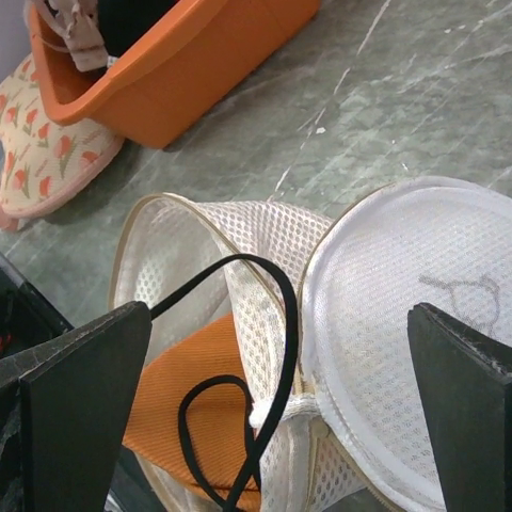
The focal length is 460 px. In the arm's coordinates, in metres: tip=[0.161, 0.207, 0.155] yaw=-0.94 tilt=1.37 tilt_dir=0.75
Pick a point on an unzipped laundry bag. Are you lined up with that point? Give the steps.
Unzipped laundry bag: at (465, 267)
Where the gripper would land if lowered straight down: (345, 349)
Offset right in the picture ≈ 0.045 m
Offset up in the picture ≈ 0.044 m
Picture right, in the arm's axes = (cos(yaw), sin(yaw)) = (cos(-0.94), sin(-0.94)) = (0.590, -0.808)
Picture up, in the arm's axes = (-sin(yaw), cos(yaw)) = (0.808, 0.590)
Move = offset right * picture right + offset up * picture up = 0.045 * (0.590, -0.808) + 0.044 * (0.808, 0.590) = (0.062, -0.010) m
Target = tip + move = (0.161, 0.207) + (0.062, -0.010) = (0.223, 0.197) m
Length of the move = sqrt(0.062^2 + (-0.010)^2) = 0.063 m
Lined up (within 0.02 m)? 0.063 >= 0.02, so no
